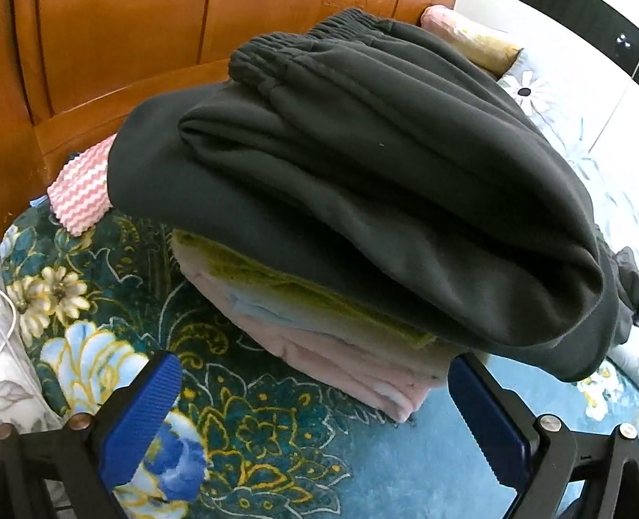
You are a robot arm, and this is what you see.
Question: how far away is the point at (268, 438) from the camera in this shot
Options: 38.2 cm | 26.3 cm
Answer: 26.3 cm

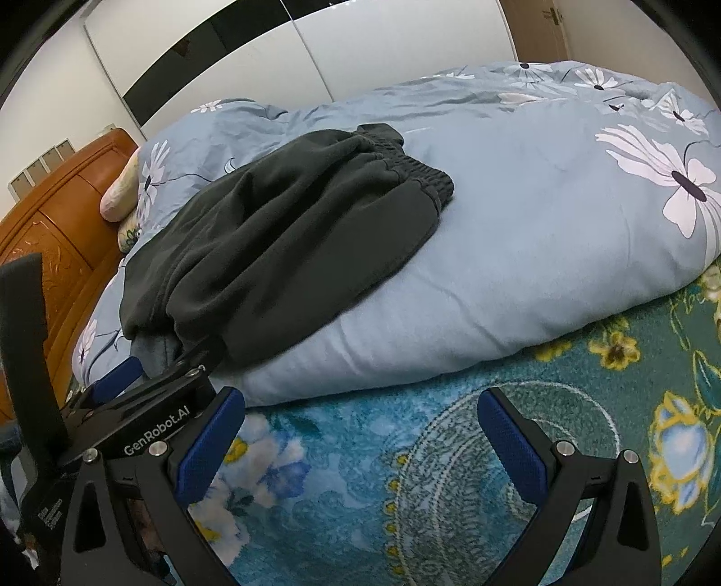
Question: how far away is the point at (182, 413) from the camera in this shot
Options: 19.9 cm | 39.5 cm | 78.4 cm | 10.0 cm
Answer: 10.0 cm

